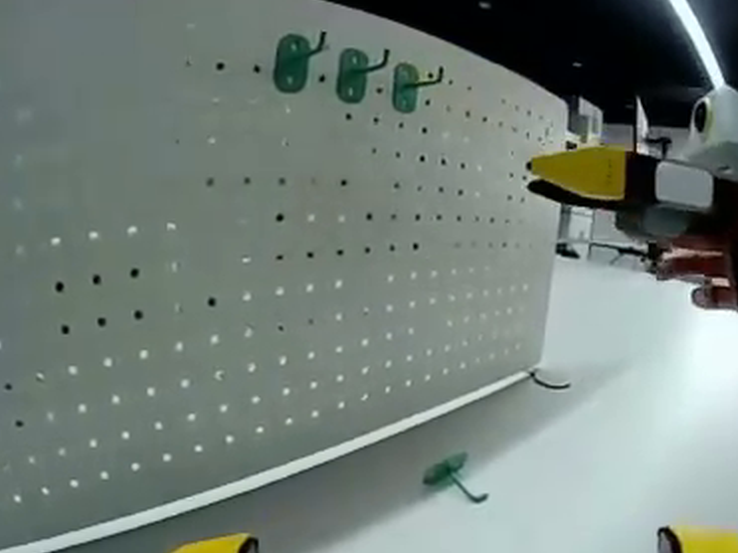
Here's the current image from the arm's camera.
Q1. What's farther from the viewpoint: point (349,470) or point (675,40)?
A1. Point (675,40).

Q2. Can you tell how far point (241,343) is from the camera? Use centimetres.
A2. About 28.7 centimetres.

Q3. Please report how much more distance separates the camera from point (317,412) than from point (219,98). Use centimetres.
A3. About 8.9 centimetres.

